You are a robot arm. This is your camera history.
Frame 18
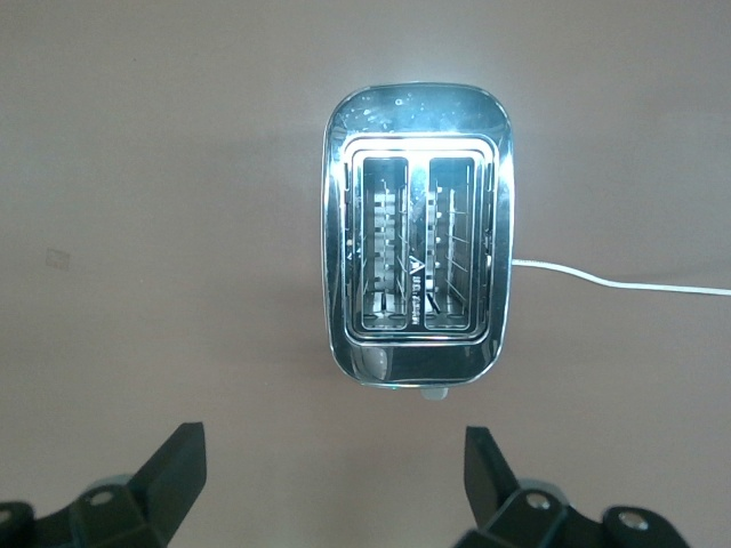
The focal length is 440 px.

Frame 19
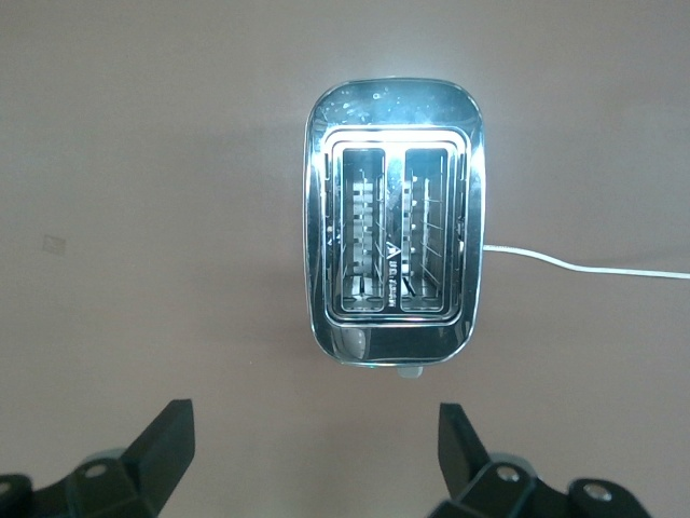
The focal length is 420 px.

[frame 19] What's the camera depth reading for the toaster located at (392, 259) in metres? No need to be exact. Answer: 0.37
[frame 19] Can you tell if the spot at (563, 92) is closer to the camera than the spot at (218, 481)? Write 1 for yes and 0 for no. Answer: 1
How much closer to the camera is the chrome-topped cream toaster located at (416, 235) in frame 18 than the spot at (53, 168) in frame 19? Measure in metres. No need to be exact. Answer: 0.17
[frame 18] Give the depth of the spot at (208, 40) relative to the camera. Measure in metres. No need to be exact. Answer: 0.51
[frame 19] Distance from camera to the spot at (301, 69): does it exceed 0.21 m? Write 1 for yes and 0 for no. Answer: 1
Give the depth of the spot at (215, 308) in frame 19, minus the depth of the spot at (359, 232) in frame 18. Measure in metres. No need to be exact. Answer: 0.20
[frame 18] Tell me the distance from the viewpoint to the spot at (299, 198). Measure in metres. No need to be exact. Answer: 0.53
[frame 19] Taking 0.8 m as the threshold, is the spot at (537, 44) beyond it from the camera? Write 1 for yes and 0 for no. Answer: 0
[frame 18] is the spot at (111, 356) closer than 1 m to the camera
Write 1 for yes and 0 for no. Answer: 1
